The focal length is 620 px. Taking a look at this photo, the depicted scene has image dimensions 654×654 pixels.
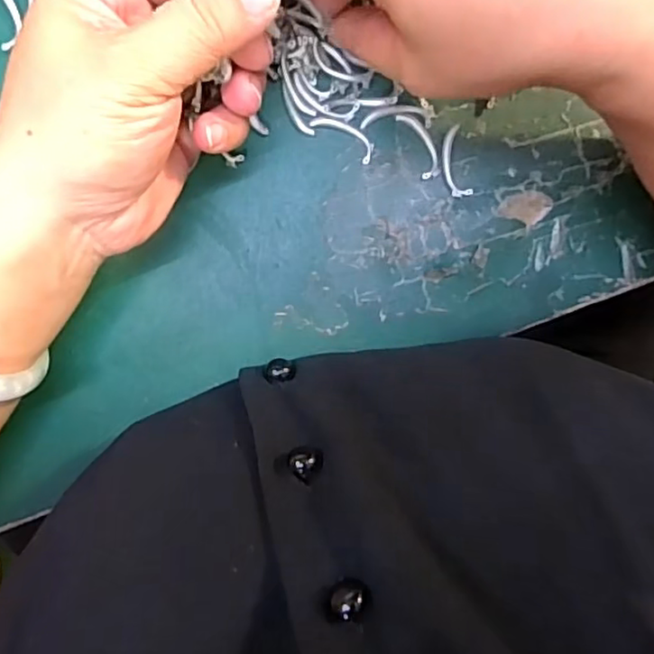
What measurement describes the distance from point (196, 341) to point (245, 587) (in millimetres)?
117

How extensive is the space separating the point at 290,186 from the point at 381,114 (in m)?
0.05

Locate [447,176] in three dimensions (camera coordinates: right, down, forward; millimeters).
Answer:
(51, -63, 262)

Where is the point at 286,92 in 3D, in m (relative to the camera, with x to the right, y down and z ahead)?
(-0.017, -0.097, 0.256)

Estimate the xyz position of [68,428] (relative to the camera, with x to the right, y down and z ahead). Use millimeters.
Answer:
(-112, 44, 261)

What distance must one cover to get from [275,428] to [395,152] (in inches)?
5.13

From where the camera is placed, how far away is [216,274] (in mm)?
262

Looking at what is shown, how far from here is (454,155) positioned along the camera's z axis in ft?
0.87

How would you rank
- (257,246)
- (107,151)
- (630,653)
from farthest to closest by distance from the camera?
(257,246), (107,151), (630,653)

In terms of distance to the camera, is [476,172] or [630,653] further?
[476,172]

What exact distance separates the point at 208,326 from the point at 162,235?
0.04 metres

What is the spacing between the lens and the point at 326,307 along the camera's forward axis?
0.27m

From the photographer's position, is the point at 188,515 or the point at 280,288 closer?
the point at 188,515

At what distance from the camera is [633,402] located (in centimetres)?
21.4

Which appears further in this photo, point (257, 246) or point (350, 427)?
point (257, 246)

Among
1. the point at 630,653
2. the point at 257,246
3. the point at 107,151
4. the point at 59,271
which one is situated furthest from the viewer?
the point at 257,246

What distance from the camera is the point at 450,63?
19.4 cm

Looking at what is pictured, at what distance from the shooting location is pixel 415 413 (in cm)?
20.9

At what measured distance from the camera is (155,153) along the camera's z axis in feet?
0.62

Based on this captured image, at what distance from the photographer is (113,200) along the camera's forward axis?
193mm

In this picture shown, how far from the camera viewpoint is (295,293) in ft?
0.87

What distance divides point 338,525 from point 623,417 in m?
0.10

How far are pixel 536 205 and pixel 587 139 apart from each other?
0.112 ft
